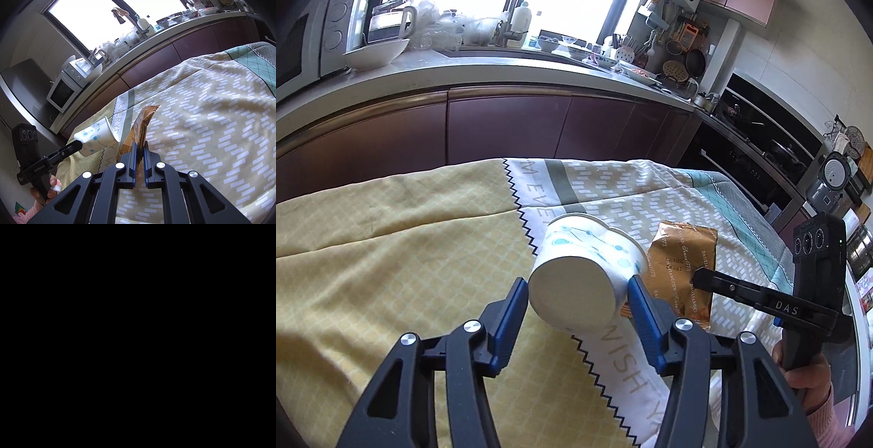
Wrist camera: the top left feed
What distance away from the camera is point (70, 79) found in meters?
0.652

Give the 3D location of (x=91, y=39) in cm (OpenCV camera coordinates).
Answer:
(-53.0, -89.0, 83.8)

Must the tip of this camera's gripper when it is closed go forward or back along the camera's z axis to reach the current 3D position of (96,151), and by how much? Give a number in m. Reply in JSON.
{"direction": "forward", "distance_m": 0.042}

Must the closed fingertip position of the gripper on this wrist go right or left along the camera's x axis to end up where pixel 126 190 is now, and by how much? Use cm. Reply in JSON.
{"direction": "left", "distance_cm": 1.9}

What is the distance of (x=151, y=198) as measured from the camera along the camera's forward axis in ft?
0.331

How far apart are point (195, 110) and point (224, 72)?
10.7cm

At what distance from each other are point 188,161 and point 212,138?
0.129 feet

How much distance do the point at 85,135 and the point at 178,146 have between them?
0.505ft

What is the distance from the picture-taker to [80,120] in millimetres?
679

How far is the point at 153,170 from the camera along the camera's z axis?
73 millimetres

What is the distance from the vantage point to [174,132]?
0.143 meters

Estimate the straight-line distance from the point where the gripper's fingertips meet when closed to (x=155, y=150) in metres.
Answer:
0.028

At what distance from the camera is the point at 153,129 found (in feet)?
0.563

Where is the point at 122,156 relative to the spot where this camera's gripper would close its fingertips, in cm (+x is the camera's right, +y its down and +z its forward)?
(-1.6, -0.2, -3.6)

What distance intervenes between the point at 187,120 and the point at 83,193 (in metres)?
0.145

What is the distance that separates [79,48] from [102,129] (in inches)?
48.16

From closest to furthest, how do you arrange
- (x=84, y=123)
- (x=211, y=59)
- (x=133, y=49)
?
(x=211, y=59), (x=84, y=123), (x=133, y=49)

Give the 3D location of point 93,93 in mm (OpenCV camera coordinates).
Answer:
(-271, -153, 576)

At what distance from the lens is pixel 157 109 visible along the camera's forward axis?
19.5 centimetres

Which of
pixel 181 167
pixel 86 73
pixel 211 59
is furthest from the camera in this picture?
pixel 86 73

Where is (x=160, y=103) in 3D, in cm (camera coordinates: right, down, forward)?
(4.2, -3.1, 20.2)

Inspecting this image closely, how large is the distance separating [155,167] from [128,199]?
3.52 inches

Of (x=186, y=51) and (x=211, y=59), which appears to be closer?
(x=211, y=59)

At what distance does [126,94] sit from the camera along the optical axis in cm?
30.4

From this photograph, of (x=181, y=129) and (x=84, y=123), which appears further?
(x=84, y=123)

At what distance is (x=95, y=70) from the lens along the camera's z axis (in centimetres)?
62.3

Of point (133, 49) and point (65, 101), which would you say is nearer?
point (133, 49)
